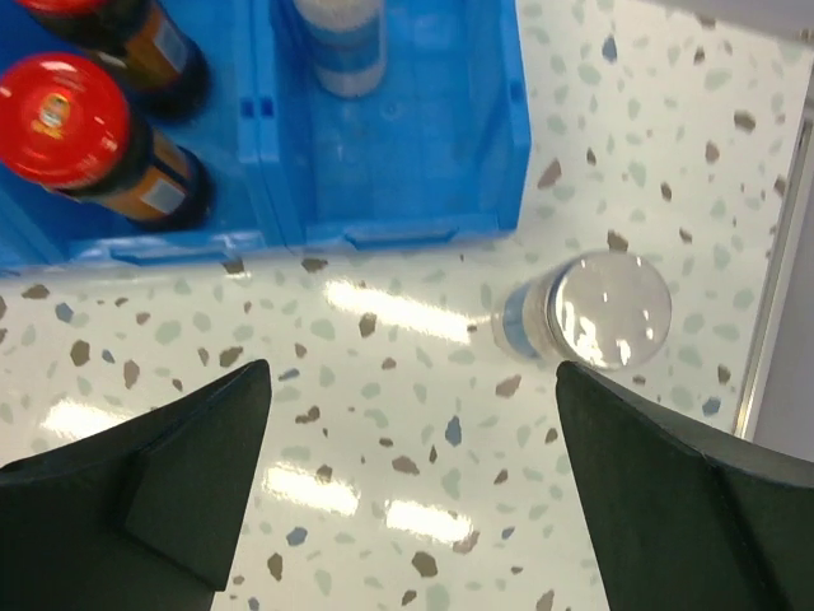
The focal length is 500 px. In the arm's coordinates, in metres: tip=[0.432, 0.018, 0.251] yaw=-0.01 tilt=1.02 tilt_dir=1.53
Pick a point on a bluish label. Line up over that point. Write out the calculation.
Bluish label: at (513, 312)
Spot straight below the gripper: (400, 380)
Gap right in the picture ~ 0.069 m
Gap up in the picture ~ 0.041 m
Picture right, in the arm's axes = (cos(yaw), sin(yaw)) = (cos(-0.01), sin(-0.01)) = (1.000, -0.010)
Picture up, in the arm's axes = (-sin(yaw), cos(yaw)) = (0.010, 1.000)
Move = gap right * picture right + gap up * picture up = 0.069 * (1.000, -0.010) + 0.041 * (0.010, 1.000) = (0.069, 0.040) m
Target = tip + move = (0.432, 0.018) + (0.069, 0.040) = (0.501, 0.058) m
Distance to move = sqrt(0.069**2 + 0.040**2) = 0.080 m
Lined up to begin with (within 0.02 m)? 0.080 >= 0.02, so no
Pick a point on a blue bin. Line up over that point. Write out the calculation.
Blue bin: at (420, 162)
Spot straight below the gripper: (400, 380)
Gap right in the picture ~ 0.014 m
Gap up in the picture ~ 0.165 m
Picture right, in the arm's axes = (cos(yaw), sin(yaw)) = (cos(-0.01), sin(-0.01)) = (1.000, -0.010)
Picture up, in the arm's axes = (-sin(yaw), cos(yaw)) = (0.010, 1.000)
Move = gap right * picture right + gap up * picture up = 0.014 * (1.000, -0.010) + 0.165 * (0.010, 1.000) = (0.016, 0.165) m
Target = tip + move = (0.432, 0.018) + (0.016, 0.165) = (0.448, 0.183) m
Distance to move = sqrt(0.016**2 + 0.165**2) = 0.166 m
Lined up to begin with (within 0.02 m)? 0.166 >= 0.02, so no
